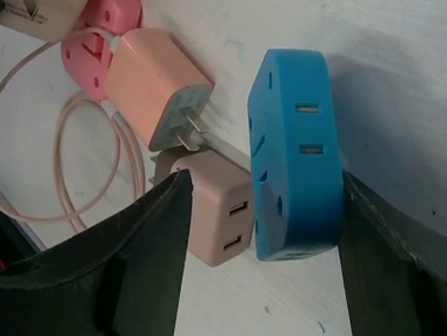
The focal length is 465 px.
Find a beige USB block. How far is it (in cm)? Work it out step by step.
Pixel: (216, 214)
Edge pixels: (188, 152), (239, 253)
Size in the image = sqrt((239 - 188)^2 + (253 - 152)^2) = 113 px
True size ≈ 5.1 cm
Distance from the camera = focal length * true size / size in the image = 465 * 5.1 / 113 = 21.0 cm
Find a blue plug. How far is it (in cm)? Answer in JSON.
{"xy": [291, 157], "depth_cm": 12.8}
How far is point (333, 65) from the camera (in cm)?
17.1
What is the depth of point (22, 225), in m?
0.427
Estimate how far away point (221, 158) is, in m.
0.210
